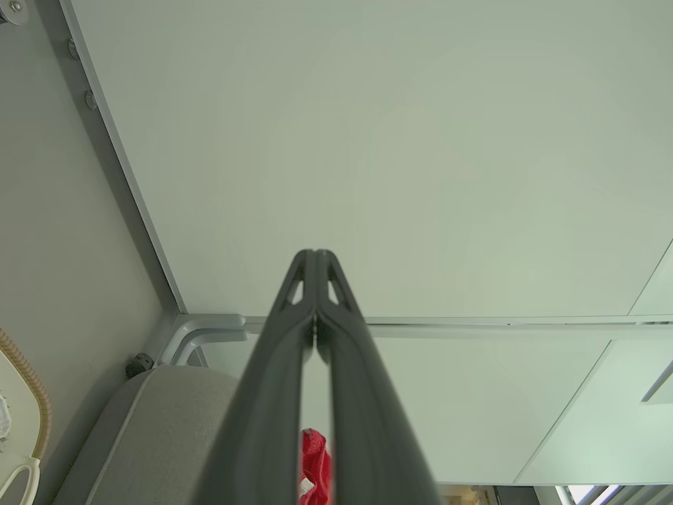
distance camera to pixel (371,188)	68.3 cm
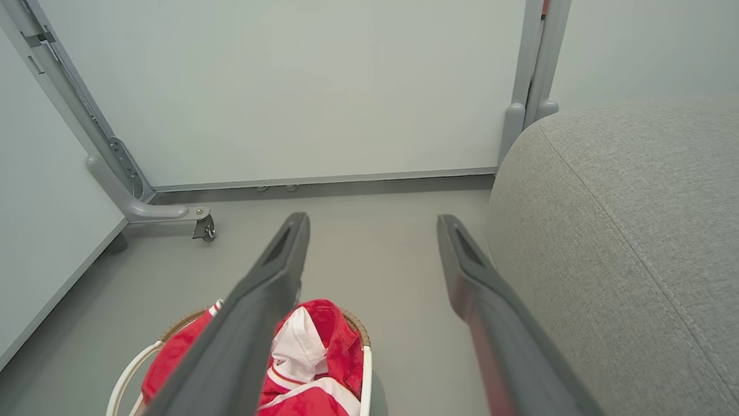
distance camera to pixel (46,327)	65.4 cm
